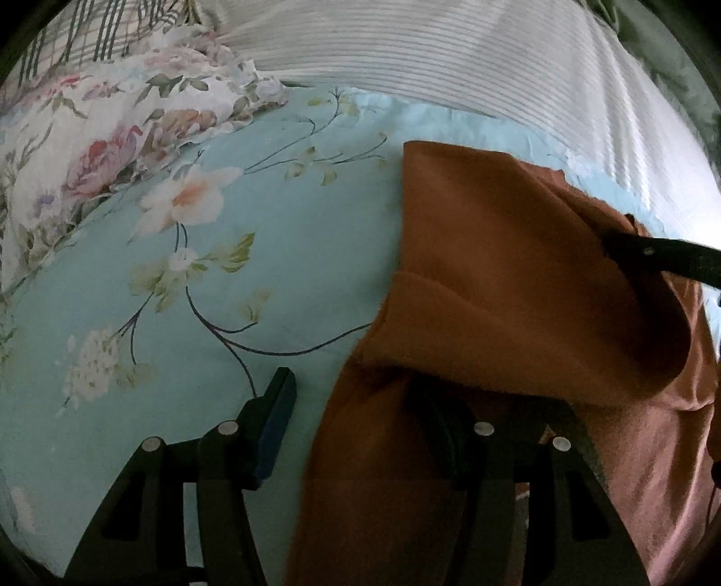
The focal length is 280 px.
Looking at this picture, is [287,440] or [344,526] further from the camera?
[287,440]

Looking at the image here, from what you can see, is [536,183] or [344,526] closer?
[344,526]

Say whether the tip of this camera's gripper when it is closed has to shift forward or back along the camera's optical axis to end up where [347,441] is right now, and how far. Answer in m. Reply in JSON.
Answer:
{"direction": "back", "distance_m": 0.036}

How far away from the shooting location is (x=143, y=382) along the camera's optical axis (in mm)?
103

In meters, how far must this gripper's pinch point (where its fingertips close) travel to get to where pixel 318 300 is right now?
0.041

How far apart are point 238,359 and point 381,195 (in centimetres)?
14.5

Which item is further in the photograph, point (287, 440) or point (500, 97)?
point (500, 97)

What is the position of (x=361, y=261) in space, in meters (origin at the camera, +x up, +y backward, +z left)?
(0.023, -0.156, -0.004)

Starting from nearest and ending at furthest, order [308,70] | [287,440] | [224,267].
[287,440]
[224,267]
[308,70]

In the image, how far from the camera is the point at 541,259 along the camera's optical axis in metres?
0.132

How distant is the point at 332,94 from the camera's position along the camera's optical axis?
11.27 inches

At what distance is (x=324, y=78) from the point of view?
0.305 m

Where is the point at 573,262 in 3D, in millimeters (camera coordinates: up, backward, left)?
(23, -124, -127)

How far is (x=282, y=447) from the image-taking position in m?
0.098

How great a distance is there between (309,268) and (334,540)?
131 millimetres

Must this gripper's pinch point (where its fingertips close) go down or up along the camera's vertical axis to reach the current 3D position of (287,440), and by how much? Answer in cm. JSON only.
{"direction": "down", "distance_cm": 2.1}

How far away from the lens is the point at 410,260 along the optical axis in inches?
5.28

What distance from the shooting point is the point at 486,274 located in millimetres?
128

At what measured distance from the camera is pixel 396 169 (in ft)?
0.685

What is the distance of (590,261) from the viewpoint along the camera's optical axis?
119 mm

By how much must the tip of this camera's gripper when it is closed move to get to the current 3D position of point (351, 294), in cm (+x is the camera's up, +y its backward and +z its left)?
(3.9, -1.3, 0.2)

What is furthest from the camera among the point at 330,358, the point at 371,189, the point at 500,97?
the point at 500,97

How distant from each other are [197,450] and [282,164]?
216mm

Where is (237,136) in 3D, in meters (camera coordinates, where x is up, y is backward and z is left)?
(0.175, -0.239, 0.125)

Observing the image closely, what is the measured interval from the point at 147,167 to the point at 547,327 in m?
0.369

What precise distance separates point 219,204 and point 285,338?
125 mm

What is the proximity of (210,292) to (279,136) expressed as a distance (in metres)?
0.188
